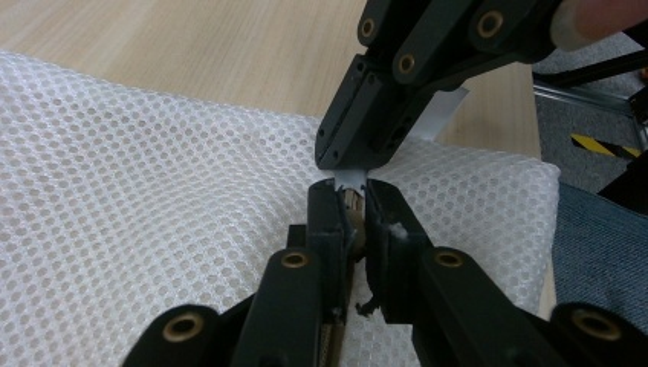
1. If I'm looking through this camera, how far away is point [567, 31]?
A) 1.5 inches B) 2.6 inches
B
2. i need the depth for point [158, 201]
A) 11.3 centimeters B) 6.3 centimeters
A
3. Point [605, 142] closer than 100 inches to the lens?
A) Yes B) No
A
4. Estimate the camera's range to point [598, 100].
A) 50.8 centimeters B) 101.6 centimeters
B
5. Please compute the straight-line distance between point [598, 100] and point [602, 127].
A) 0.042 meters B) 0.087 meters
B
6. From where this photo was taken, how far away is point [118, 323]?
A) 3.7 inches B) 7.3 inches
A
